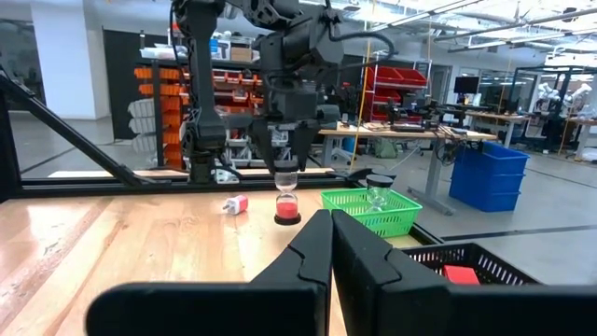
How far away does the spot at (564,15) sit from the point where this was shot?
Around 443 centimeters.
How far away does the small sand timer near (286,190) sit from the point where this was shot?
Around 52 centimeters.
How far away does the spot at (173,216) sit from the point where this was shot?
Around 56 centimeters.
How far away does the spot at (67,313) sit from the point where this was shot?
Around 32 centimeters.
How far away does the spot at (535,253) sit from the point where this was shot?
Around 220 centimeters.
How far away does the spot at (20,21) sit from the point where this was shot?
Around 425 centimeters.
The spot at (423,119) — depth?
Around 308 centimeters.
